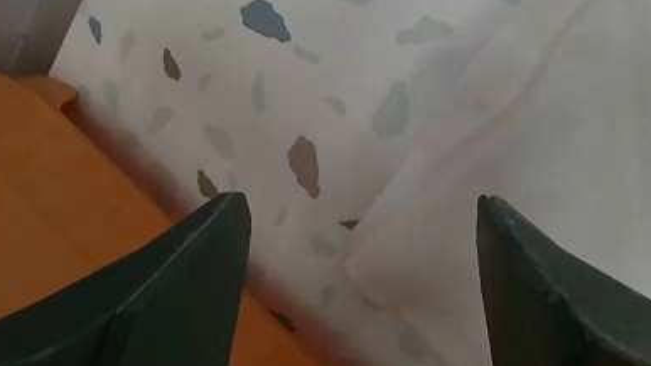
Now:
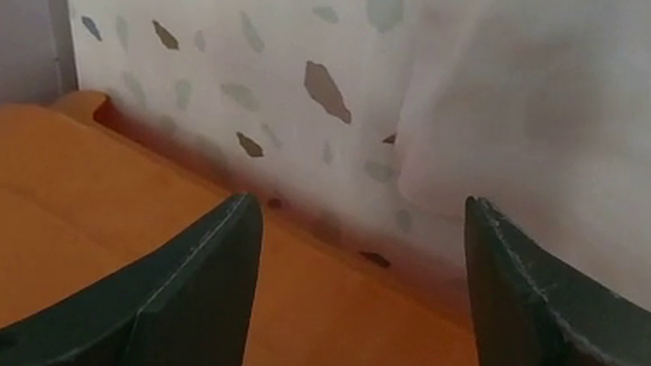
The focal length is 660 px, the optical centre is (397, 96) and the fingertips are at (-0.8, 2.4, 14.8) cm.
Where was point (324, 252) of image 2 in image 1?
[253, 302]
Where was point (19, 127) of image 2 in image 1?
out of view
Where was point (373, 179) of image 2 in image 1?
[314, 251]
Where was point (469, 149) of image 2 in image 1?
[423, 253]
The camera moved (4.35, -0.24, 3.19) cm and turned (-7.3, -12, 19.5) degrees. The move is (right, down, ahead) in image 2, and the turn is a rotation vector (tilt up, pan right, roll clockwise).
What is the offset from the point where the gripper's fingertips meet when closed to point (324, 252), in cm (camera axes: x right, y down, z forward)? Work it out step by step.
In image 1: (253, 302)
Lens distortion: small
Without the rotation = (253, 302) rotated by (7.3, 12, -19.5) degrees = (453, 223)
Disparity in x = 453 - 324 = 129 px
Pixels from centre = 453 - 397 = 56 px
Depth = (focal length * move right - pixels from centre * move ahead) / disparity = (660 * 4.35 - 56 * 3.19) / 129 = (2871 - 178.64) / 129 = 2692.36 / 129 = 20.9 cm
Right of the camera = (x - centre x) * depth / focal length = (324 - 397) * 20.9 / 660 = -2.3 cm
Down from the camera = (y - centre y) * depth / focal length = (252 - 96) * 20.9 / 660 = 4.9 cm
From the fingertips = (right, down, depth) - fingertips = (-2.3, 4.9, 20.9) - (-0.8, 2.4, 14.8) = (-1.5, 2.5, 6.1) cm
Is that point where the fingertips would close? no
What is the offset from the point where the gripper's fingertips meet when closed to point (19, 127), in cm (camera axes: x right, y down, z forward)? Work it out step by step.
In image 1: out of view, so can't triangulate
Estimated depth ~ 23.9 cm
Right of the camera = (x - centre x) * depth / focal length = (19 - 397) * 23.9 / 660 = -13.7 cm
Down from the camera = (y - centre y) * depth / focal length = (127 - 96) * 23.9 / 660 = 1.1 cm
From the fingertips = (right, down, depth) - fingertips = (-13.7, 1.1, 23.9) - (-0.8, 2.4, 14.8) = (-12.9, -1.3, 9.1) cm
Is that point where the fingertips would close? no
